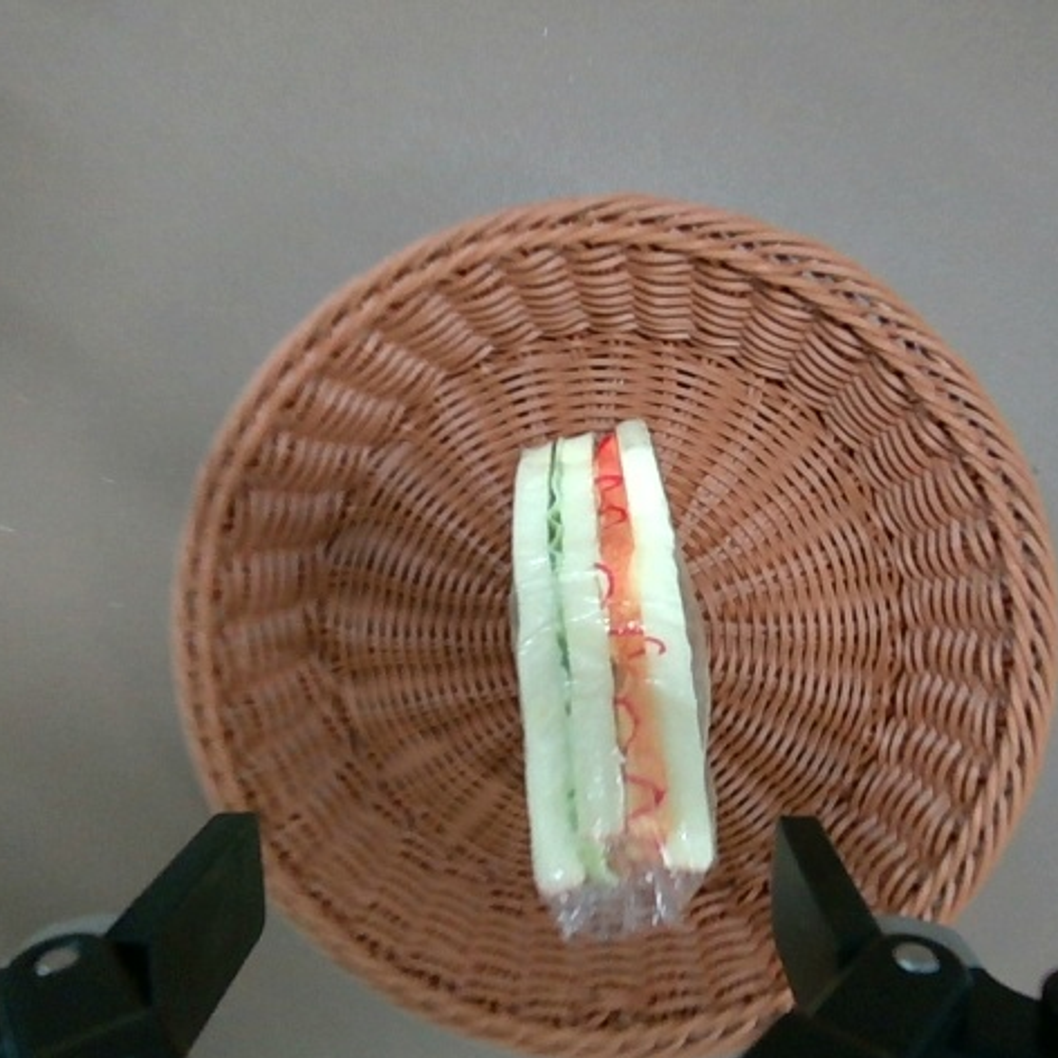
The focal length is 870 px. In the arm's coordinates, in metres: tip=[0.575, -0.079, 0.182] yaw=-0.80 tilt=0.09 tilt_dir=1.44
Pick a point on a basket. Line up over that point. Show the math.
Basket: at (875, 496)
Going straight down, the gripper lands at: (556, 719)
Error right in the image ≈ 0.109 m
Error up in the image ≈ 0.056 m
Image right, in the arm's axes = (cos(yaw), sin(yaw)) = (cos(-0.80), sin(-0.80)) = (0.697, -0.717)
Image up, in the arm's axes = (-sin(yaw), cos(yaw)) = (0.717, 0.697)
Move = error right · image right + error up · image up = 0.109 · (0.697, -0.717) + 0.056 · (0.717, 0.697) = (0.116, -0.039) m
Target = tip + move = (0.575, -0.079) + (0.116, -0.039) = (0.691, -0.118) m
Length of the move = √(0.116² + (-0.039)²) = 0.122 m
Already lined up (within 0.02 m)? 0.122 ≥ 0.02, so no
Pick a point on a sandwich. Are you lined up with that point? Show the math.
Sandwich: at (610, 675)
Going straight down, the gripper lands at: (556, 719)
Error right in the image ≈ 0.015 m
Error up in the image ≈ 0.012 m
Image right, in the arm's axes = (cos(yaw), sin(yaw)) = (cos(-0.80), sin(-0.80)) = (0.697, -0.717)
Image up, in the arm's axes = (-sin(yaw), cos(yaw)) = (0.717, 0.697)
Move = error right · image right + error up · image up = 0.015 · (0.697, -0.717) + 0.012 · (0.717, 0.697) = (0.019, -0.002) m
Target = tip + move = (0.575, -0.079) + (0.019, -0.002) = (0.594, -0.081) m
Length of the move = √(0.019² + (-0.002)²) = 0.019 m
Lined up (within 0.02 m)? 0.019 < 0.02, so yes
